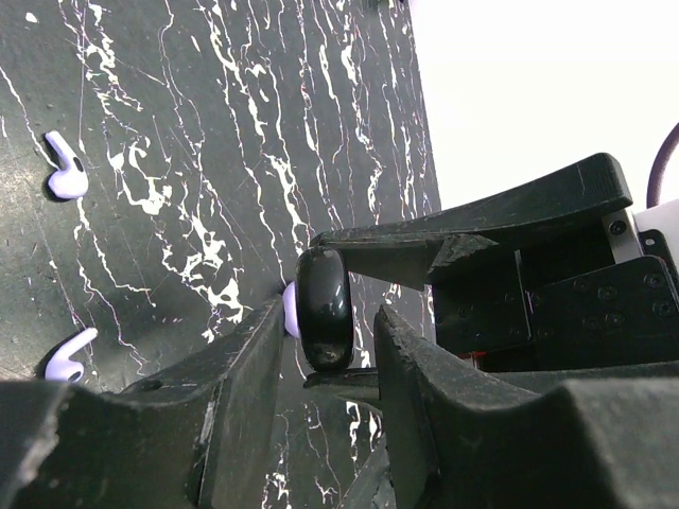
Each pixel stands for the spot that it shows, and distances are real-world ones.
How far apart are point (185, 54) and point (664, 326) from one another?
0.966 ft

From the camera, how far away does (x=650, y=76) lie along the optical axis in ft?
1.77

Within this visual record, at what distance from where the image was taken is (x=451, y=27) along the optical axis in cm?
63.9

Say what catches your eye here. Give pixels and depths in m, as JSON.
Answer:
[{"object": "black charging case", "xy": [324, 298], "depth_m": 0.142}]

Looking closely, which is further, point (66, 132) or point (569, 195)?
point (66, 132)

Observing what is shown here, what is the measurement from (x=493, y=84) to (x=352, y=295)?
0.43m

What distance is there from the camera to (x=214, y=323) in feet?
0.92

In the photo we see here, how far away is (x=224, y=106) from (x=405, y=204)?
326 millimetres

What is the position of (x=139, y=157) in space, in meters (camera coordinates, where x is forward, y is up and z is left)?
(0.241, 0.058, 0.112)

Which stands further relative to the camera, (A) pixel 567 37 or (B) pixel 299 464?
(A) pixel 567 37

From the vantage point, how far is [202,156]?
0.28 m

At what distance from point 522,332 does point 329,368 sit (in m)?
0.09

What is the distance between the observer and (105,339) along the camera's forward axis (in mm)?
219

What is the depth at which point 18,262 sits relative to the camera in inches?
7.38

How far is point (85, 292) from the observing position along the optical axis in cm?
21.1

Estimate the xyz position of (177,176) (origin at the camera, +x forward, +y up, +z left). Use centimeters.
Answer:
(26.3, 5.1, 9.8)

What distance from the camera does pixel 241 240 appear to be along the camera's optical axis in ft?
1.01

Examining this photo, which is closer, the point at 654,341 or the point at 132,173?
the point at 654,341
